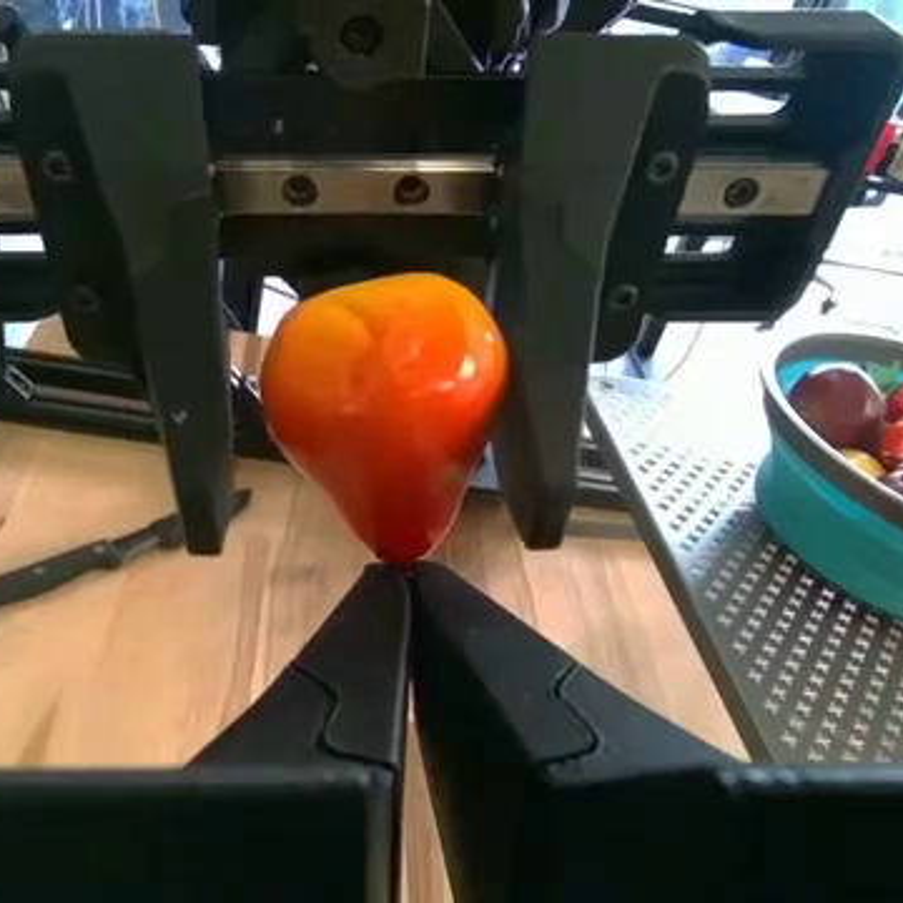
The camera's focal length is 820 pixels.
the orange fruit breadth: 3.0 centimetres
nearest to cam (the orange fruit|the teal bowl): the orange fruit
the black-handled knife camera depth: 51.7 centimetres
